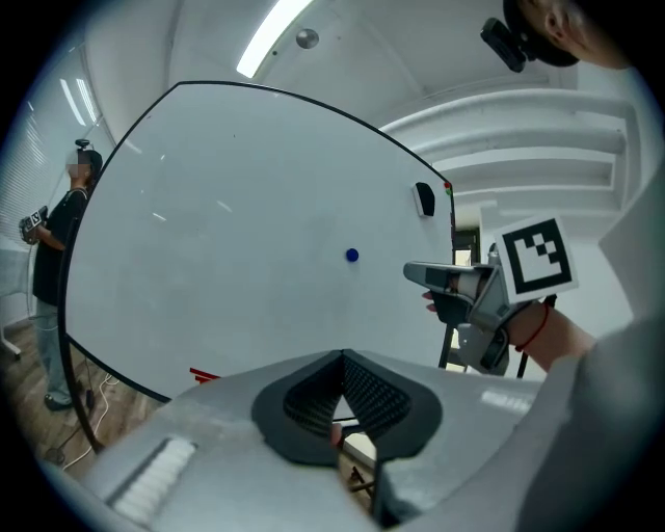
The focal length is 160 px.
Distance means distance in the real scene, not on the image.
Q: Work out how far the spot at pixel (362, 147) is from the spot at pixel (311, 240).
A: 34.1 centimeters
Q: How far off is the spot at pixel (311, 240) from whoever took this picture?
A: 31.9 centimeters
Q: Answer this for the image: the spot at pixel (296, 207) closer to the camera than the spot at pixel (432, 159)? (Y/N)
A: Y
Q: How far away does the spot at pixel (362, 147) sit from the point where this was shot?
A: 39.7 centimeters
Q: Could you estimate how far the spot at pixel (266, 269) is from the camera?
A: 28.3 centimeters
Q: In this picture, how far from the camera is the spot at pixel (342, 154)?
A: 36.9 centimeters
